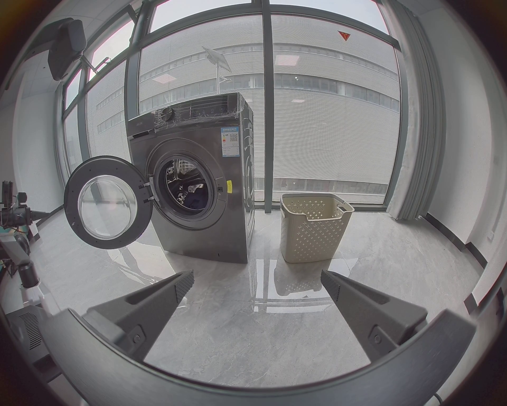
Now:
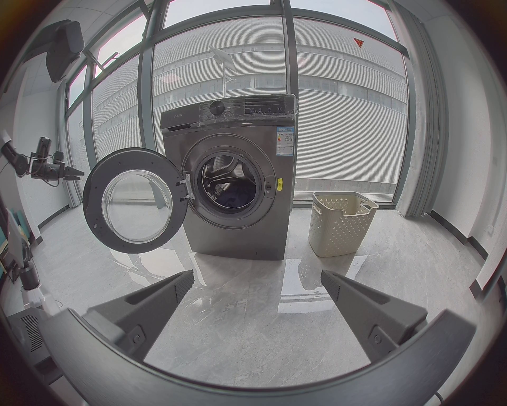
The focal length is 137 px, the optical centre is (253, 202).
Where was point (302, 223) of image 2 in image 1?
[278, 225]
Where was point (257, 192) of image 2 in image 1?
[210, 194]
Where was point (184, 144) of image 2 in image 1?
[145, 150]
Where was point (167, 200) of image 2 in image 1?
[131, 202]
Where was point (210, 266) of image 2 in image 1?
[178, 265]
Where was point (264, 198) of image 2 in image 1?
[217, 200]
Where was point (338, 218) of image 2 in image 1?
[302, 223]
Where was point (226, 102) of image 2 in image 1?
[175, 108]
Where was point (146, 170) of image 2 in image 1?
[112, 175]
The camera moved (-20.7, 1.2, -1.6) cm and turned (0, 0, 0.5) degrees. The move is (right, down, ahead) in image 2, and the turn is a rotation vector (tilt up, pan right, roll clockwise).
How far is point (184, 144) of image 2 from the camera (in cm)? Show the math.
Match in image 1: (145, 150)
Lens distortion: too large to triangulate
Depth ≈ 53.6 cm
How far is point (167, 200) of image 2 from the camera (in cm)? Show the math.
Match in image 1: (131, 202)
Lens distortion: too large to triangulate
Depth ≈ 54.1 cm
